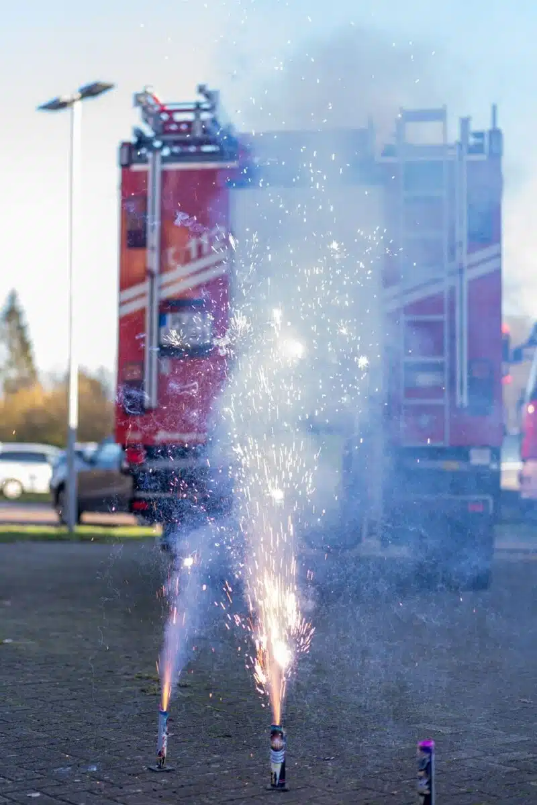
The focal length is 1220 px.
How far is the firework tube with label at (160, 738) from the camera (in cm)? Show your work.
Edges: (167, 711), (156, 772)
True size: about 27.3 cm
Apparent size = sqrt((167 - 156)^2 + (772 - 711)^2) = 62 px
Depth = focal length * true size / apparent size = 1220 * 27.3 / 62 = 537.2 cm
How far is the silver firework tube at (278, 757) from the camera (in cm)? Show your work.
Edges: (277, 725), (278, 789)
True size: about 26.2 cm
Apparent size = sqrt((278 - 277)^2 + (789 - 725)^2) = 64 px
Depth = focal length * true size / apparent size = 1220 * 26.2 / 64 = 499.4 cm
